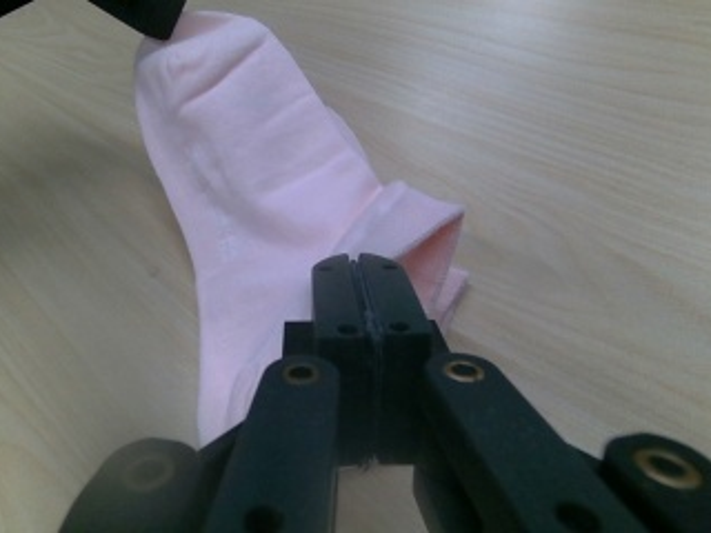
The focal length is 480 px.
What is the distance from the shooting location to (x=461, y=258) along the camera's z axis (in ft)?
0.605

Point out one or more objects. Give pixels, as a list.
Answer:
- cuff (418, 227)

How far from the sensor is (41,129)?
0.287m

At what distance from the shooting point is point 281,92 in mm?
189

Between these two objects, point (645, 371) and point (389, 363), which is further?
point (645, 371)

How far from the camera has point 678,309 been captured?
161 mm

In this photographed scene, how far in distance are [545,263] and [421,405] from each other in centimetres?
12.2

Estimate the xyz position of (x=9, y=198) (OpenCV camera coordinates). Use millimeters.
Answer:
(-187, -37, 245)

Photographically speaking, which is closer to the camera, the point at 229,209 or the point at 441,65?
the point at 229,209

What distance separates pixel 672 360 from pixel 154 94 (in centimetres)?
20.3

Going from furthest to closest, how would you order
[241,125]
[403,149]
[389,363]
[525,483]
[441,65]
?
1. [441,65]
2. [403,149]
3. [241,125]
4. [389,363]
5. [525,483]

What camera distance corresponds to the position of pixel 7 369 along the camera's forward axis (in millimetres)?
176

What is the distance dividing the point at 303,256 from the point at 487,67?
0.159 meters

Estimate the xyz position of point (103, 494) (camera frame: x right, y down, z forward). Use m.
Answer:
(-0.027, 0.025, 0.050)

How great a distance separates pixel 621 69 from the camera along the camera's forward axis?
243mm

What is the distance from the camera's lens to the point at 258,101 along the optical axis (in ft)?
0.614

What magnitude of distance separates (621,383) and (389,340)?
10.3 centimetres

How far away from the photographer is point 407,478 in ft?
0.454
